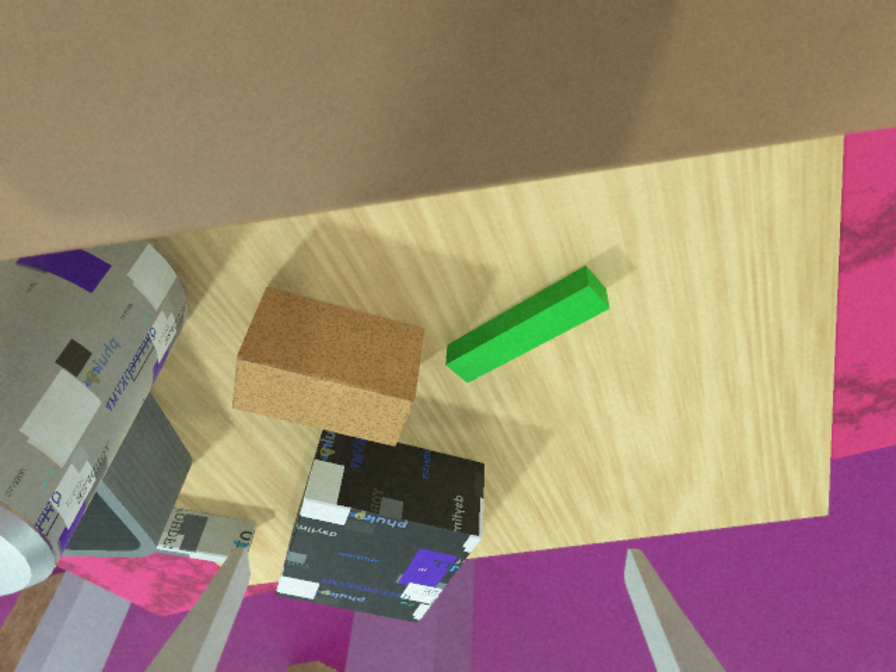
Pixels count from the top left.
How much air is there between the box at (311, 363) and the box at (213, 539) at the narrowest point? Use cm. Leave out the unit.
15.5
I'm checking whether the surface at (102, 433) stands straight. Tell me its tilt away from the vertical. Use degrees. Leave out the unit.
0
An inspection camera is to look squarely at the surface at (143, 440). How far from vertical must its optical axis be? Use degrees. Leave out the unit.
90
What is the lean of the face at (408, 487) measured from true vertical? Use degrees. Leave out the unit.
0
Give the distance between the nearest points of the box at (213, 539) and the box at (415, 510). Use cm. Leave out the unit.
2.2
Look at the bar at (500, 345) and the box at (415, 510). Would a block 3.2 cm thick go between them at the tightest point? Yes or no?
yes
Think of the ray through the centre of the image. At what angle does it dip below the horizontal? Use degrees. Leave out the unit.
46
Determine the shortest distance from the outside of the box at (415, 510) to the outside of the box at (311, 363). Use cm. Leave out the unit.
4.7
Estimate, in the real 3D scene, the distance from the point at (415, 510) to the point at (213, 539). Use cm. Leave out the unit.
14.3
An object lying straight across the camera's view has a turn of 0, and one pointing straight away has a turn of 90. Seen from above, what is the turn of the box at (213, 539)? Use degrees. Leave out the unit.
13
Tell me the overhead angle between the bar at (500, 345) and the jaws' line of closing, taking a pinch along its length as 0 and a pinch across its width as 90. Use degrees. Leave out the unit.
42
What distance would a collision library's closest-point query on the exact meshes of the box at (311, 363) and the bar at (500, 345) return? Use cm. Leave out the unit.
1.1
